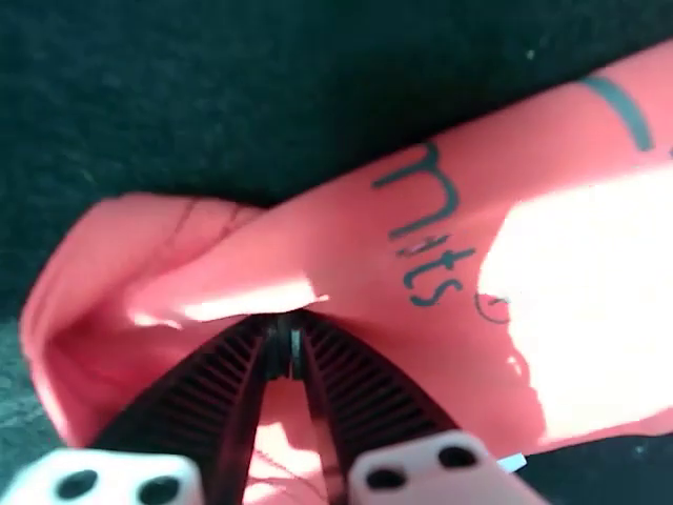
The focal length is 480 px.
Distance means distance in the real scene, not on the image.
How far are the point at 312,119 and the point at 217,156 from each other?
0.079 ft

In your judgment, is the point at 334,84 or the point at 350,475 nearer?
the point at 350,475

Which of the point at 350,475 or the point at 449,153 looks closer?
the point at 350,475

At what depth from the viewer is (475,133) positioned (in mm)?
112

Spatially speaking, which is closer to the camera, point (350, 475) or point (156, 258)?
point (350, 475)

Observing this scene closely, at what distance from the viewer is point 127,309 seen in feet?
0.387

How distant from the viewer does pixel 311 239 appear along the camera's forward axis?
115 mm

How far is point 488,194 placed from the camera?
11.1 cm

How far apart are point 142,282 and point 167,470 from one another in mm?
54

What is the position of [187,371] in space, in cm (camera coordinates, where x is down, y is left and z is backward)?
(2.6, 2.8, -9.8)

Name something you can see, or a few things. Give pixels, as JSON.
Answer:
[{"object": "red shirt", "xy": [442, 273]}]

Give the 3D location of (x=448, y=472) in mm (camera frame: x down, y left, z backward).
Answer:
(35, -19, -73)

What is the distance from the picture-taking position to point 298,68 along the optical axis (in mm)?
103

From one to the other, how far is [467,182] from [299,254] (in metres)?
0.043

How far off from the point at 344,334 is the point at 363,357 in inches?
0.40

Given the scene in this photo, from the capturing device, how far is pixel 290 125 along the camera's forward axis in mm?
110

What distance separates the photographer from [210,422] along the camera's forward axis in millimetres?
86

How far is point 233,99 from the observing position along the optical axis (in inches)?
4.15
